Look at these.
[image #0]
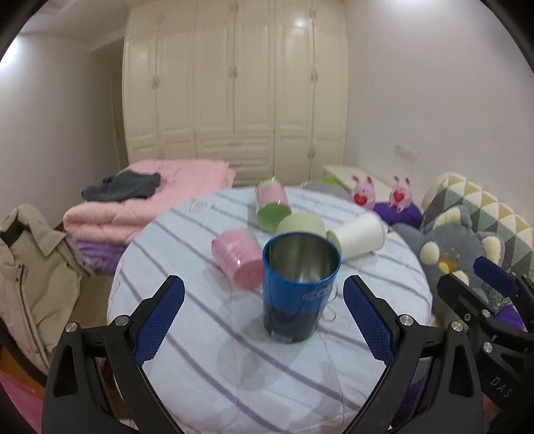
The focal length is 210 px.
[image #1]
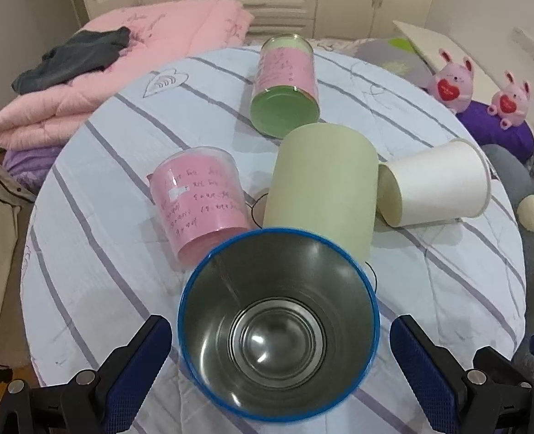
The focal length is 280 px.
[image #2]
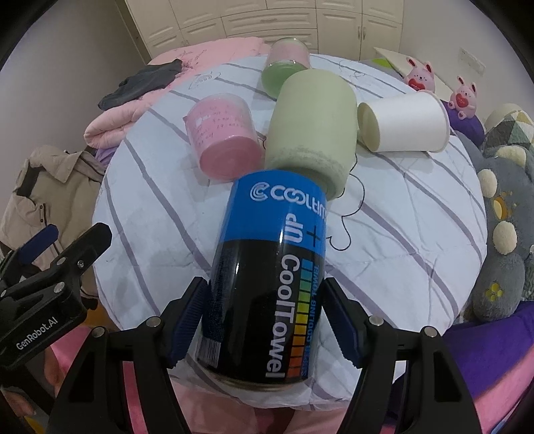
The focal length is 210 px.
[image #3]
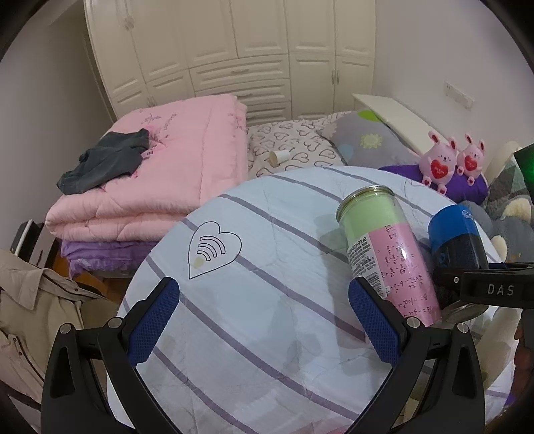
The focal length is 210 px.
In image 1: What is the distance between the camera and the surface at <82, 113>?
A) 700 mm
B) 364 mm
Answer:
A) 700 mm
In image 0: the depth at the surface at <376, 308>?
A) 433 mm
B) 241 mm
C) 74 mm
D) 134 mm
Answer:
C) 74 mm
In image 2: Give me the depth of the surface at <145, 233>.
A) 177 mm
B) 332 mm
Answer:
A) 177 mm
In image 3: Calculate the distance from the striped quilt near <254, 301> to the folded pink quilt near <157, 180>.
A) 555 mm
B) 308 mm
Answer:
A) 555 mm
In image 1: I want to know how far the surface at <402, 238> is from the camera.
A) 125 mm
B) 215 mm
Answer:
B) 215 mm
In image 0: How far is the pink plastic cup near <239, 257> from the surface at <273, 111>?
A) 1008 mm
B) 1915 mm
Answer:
B) 1915 mm
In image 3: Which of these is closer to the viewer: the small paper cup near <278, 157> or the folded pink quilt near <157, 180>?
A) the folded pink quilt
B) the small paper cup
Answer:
A) the folded pink quilt
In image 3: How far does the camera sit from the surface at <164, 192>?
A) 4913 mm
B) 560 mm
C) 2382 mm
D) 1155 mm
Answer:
B) 560 mm
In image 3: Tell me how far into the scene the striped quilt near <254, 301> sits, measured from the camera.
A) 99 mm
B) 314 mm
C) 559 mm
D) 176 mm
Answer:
D) 176 mm
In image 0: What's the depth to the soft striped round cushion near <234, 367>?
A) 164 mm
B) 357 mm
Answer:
A) 164 mm
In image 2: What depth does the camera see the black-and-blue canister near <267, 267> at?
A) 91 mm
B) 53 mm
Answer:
A) 91 mm
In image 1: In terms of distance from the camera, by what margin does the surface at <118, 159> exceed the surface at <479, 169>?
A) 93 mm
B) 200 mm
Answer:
A) 93 mm
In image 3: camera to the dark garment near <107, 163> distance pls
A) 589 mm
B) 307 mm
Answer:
A) 589 mm
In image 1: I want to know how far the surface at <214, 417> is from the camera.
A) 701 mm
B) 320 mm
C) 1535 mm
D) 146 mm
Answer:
D) 146 mm
